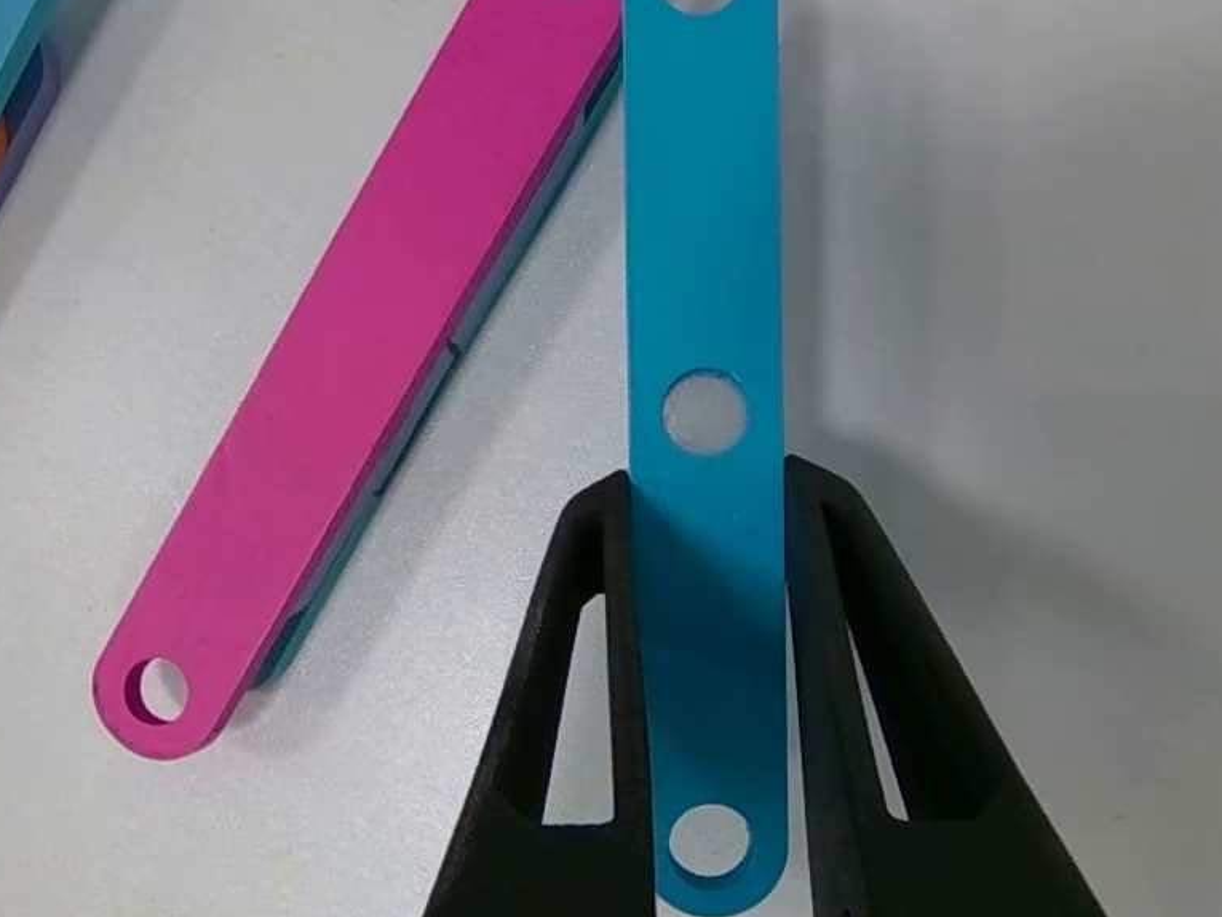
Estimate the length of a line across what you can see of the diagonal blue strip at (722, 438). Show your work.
Actual span ≈ 1.8 cm
Edge pixels: (628, 439), (785, 438)
Span in the image = √((785 − 628)² + (439 − 438)²) = 157 px
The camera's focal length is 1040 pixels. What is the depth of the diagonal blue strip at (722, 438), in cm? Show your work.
Depth = focal length × actual span ÷ span in the image = 1040 × 1.8 ÷ 157 = 11.9 cm
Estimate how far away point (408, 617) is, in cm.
14.9
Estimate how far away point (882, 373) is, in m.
0.139
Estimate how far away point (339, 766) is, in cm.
15.1
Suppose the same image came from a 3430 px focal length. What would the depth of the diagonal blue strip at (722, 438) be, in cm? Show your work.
Depth = focal length × actual span ÷ span in the image = 3430 × 1.8 ÷ 157 = 39.3 cm
